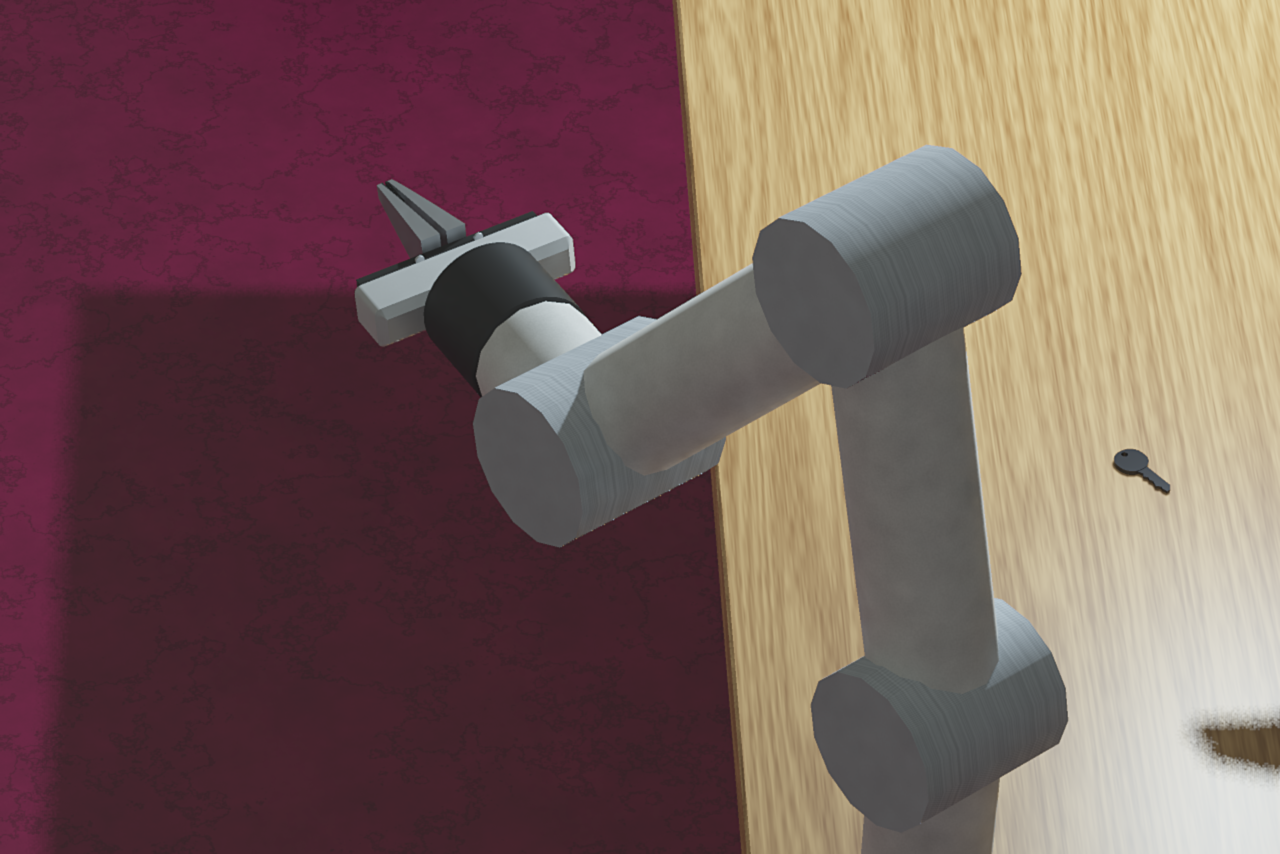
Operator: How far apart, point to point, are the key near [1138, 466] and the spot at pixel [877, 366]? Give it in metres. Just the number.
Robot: 0.62
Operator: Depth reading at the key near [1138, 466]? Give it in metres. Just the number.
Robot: 3.11
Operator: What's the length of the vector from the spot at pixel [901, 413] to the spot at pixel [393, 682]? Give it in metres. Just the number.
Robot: 1.52
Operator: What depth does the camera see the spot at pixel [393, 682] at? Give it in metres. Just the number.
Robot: 4.02
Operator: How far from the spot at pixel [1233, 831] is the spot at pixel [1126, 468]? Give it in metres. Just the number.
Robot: 0.29
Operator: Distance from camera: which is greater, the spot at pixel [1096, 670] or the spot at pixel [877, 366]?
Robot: spot at pixel [1096, 670]
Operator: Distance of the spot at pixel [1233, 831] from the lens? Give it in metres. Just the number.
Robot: 2.89
